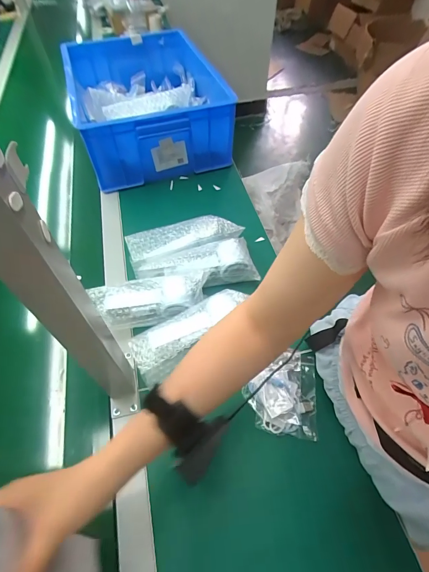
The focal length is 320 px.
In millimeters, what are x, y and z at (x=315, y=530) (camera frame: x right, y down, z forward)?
(131, 317, 419)

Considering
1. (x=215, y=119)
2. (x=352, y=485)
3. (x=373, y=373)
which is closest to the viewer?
(x=373, y=373)

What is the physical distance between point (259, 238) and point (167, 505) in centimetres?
48.7

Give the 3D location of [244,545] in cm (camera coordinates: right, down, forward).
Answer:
(3.9, 33.8, 42.1)

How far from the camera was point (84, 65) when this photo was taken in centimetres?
85.9

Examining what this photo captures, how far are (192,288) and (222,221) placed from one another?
165mm

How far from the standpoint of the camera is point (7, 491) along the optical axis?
0.846 feet

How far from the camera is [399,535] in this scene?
39.0cm

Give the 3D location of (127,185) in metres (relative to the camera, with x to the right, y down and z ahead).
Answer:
(-0.201, -0.235, 0.751)

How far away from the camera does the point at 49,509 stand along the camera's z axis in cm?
25.4

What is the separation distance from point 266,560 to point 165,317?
0.351 meters

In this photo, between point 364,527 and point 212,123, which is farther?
point 212,123

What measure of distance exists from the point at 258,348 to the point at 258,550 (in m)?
0.289

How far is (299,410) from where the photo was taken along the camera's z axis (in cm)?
45.6

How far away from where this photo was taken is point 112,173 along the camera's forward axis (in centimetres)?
72.0

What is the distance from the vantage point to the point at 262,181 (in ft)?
4.074

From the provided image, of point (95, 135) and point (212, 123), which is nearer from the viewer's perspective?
point (95, 135)

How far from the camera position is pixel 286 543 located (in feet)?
1.370

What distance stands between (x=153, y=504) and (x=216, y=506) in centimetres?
8.6

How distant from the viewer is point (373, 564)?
0.385 metres

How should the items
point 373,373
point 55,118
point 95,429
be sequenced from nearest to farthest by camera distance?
point 373,373, point 95,429, point 55,118

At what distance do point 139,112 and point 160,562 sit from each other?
2.682 feet

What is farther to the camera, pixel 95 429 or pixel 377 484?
pixel 95 429
